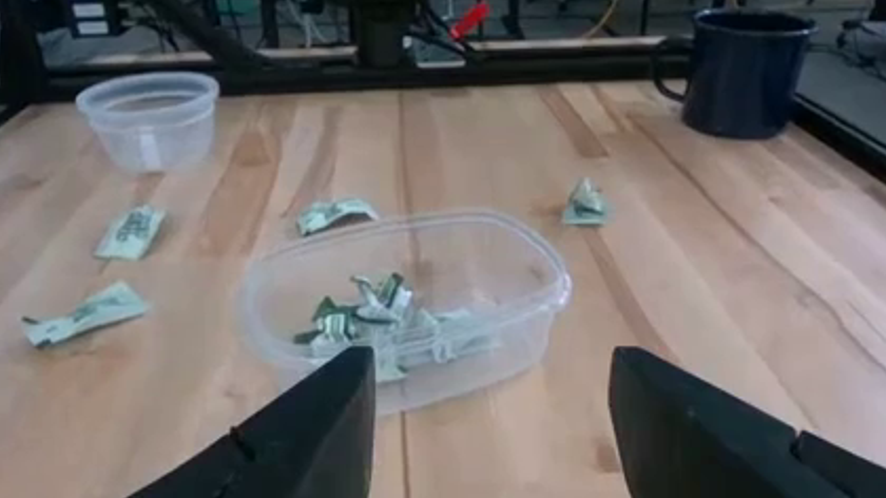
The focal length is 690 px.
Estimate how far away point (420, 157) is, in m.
0.552
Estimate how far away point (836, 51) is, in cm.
349.2
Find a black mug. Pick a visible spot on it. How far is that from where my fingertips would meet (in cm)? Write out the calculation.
Where the fingertips would meet: pixel (512, 383), depth ≈ 10.9 cm
Black mug: pixel (749, 45), depth ≈ 54.5 cm
Forward = object depth − fingertip depth = 54.5 − 10.9 = 43.6 cm
Right of the fingertips ≈ 23.3 cm
Down from the fingertips ≈ -19.5 cm
Straight-line distance = √(forward² + right² + down²) = √(43.6² + 23.3² + (-19.5)²) = 53.1 cm
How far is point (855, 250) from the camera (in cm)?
41.7
